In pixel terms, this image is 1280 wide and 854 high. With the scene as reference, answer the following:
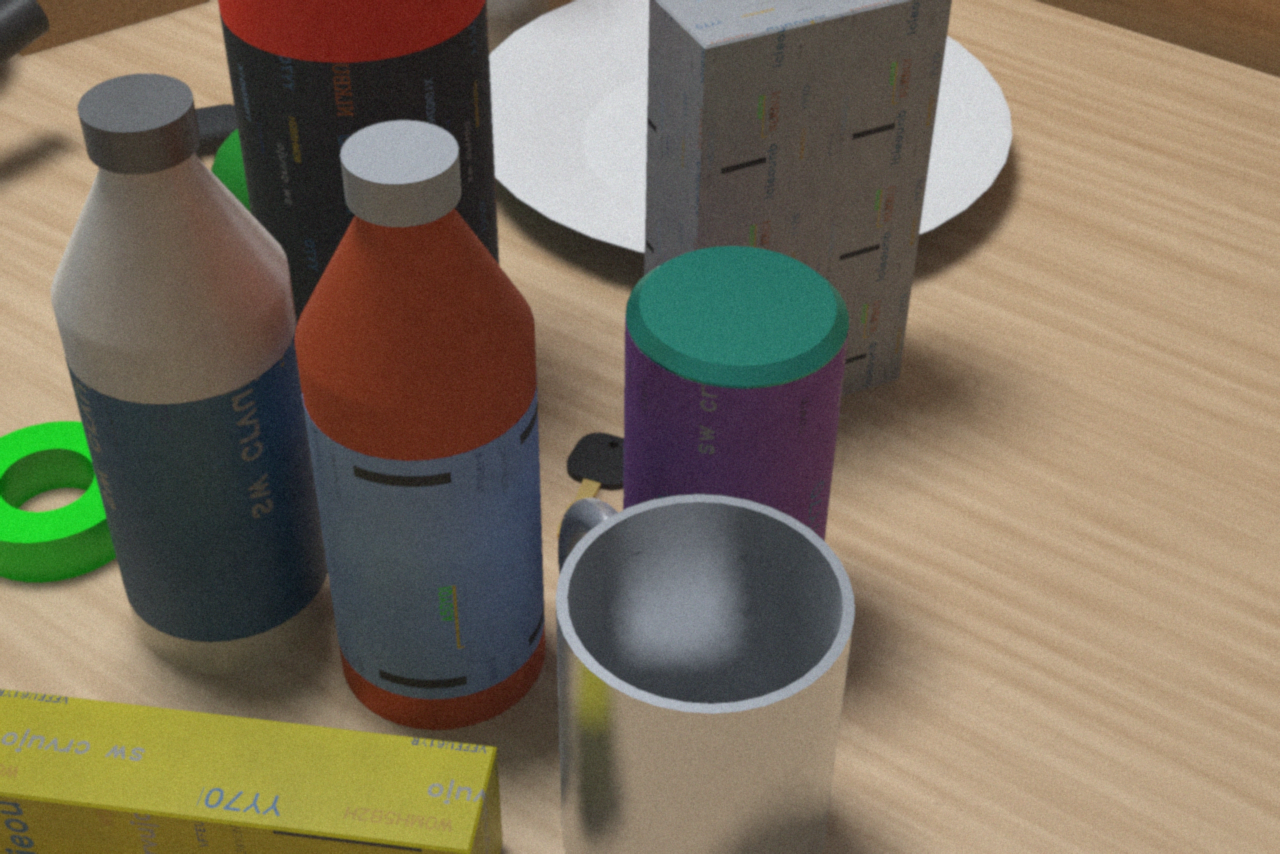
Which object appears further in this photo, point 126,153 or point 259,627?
point 259,627

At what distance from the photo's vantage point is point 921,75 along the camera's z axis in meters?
0.598

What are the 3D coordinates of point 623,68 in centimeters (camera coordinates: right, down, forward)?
(-0.8, -17.1, 85.2)

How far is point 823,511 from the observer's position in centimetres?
56.0

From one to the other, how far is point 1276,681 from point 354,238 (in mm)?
329

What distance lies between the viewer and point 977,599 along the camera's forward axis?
23.73 inches

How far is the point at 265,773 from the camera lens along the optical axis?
0.488 m

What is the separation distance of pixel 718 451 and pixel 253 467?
0.137 metres

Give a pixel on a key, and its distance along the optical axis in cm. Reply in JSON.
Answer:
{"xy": [596, 465], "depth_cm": 64.6}

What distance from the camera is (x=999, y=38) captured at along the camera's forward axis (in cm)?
89.2

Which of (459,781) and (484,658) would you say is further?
(484,658)

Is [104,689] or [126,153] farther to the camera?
[104,689]

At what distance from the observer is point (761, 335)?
513mm

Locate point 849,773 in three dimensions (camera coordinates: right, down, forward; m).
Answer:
(0.064, 0.106, 0.547)

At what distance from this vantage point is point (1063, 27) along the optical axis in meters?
0.902

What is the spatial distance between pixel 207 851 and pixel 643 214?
0.364m

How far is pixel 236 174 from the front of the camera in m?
0.709

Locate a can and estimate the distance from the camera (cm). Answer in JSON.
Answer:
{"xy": [734, 381], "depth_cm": 50.2}

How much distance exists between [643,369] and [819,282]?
61 mm
